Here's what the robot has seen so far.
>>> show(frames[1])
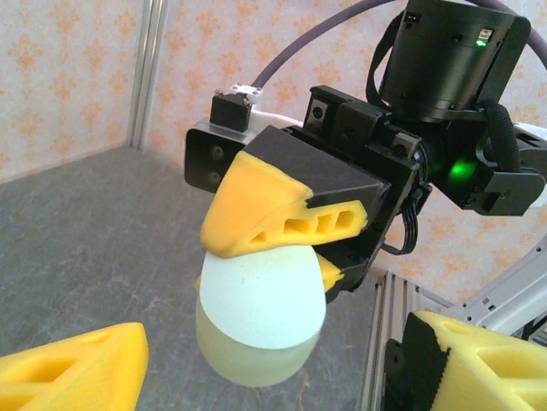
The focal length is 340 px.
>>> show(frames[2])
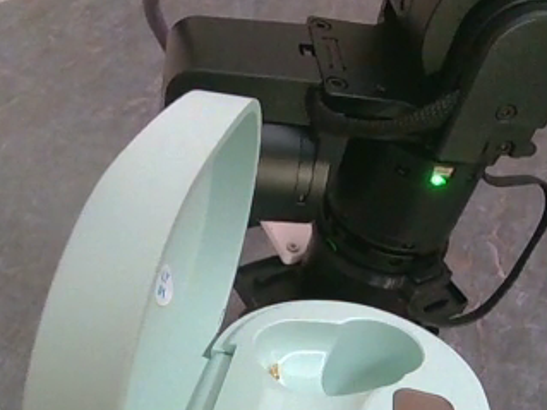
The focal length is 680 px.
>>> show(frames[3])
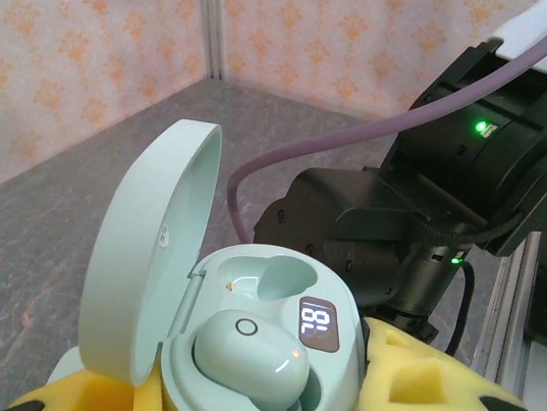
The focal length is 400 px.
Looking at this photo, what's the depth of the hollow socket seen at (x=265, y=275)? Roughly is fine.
I'd say 4 inches.
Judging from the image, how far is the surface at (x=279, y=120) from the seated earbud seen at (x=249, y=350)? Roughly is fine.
Roughly 30 inches in a straight line.
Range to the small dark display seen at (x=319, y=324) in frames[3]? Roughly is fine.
Depth: 3 inches.
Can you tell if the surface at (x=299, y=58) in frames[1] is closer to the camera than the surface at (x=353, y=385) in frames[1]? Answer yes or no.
no
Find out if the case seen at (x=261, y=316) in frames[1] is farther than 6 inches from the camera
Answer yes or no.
no
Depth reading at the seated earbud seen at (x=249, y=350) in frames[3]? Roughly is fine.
I'd say 3 inches.
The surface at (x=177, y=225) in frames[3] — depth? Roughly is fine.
Its depth is about 4 inches.
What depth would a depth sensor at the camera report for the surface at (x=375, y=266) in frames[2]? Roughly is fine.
It's 11 inches away.
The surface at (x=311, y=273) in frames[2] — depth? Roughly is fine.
Close to 12 inches.
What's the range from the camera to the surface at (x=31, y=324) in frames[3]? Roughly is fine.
The camera is 17 inches from the surface at (x=31, y=324) in frames[3].
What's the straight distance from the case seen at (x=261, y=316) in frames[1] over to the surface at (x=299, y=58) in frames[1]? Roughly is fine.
Estimated: 27 inches.
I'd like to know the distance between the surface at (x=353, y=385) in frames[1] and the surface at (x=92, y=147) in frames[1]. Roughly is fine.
It comes to 29 inches.
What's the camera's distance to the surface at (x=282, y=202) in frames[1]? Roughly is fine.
About 4 inches.
